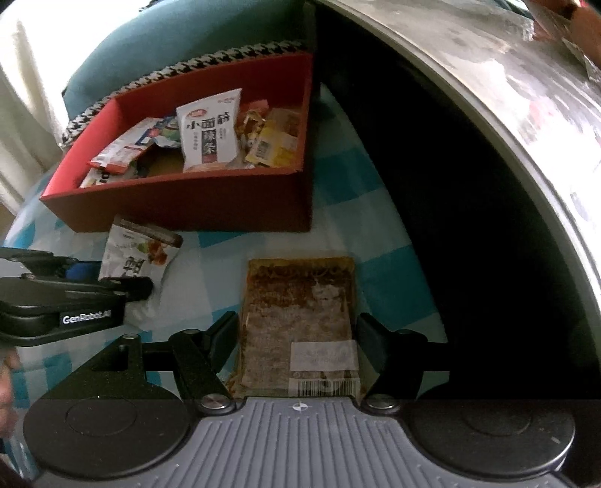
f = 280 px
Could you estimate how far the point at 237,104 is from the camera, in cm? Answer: About 24.6 cm from the camera.
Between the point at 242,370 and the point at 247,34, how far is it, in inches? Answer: approx 14.4 in
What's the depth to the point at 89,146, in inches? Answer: It's roughly 10.2 in from the lens.
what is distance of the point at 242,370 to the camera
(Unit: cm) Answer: 13.1 cm from the camera.
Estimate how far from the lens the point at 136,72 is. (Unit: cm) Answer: Depth: 26.5 cm.
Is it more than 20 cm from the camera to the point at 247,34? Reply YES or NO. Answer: YES
